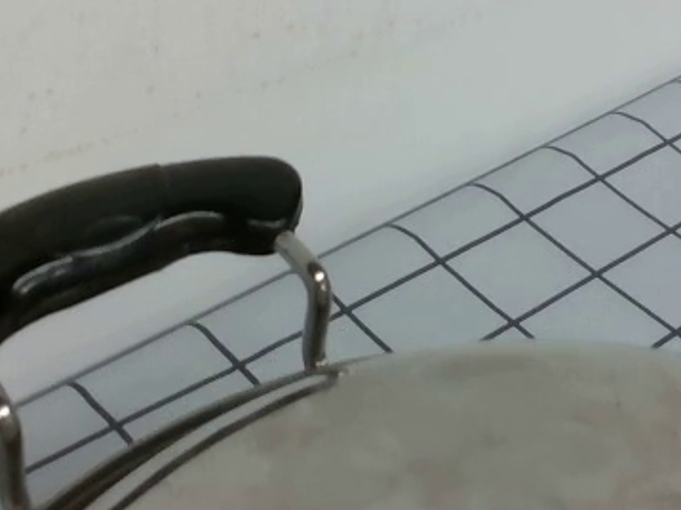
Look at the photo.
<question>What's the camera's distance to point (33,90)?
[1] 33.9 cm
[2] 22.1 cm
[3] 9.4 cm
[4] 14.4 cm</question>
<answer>1</answer>
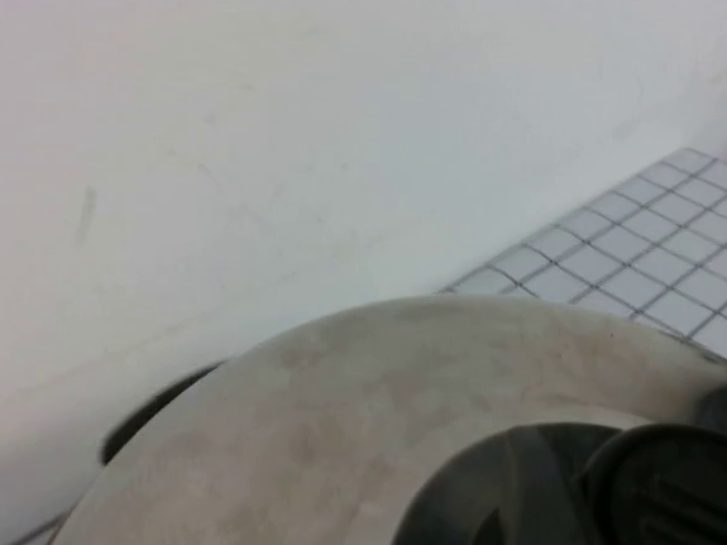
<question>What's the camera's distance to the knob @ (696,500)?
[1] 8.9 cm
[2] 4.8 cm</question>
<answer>1</answer>
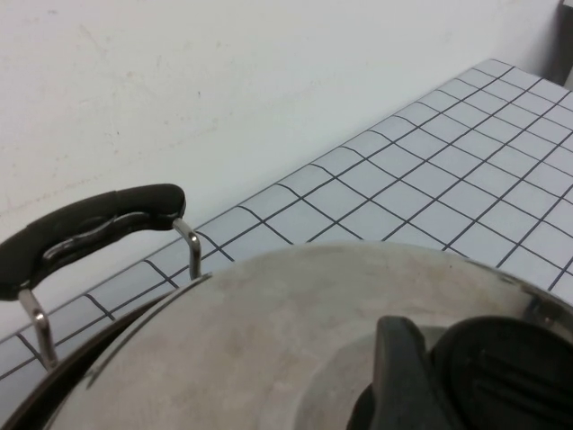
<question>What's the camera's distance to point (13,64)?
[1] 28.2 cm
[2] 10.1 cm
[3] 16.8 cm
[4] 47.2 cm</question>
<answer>1</answer>
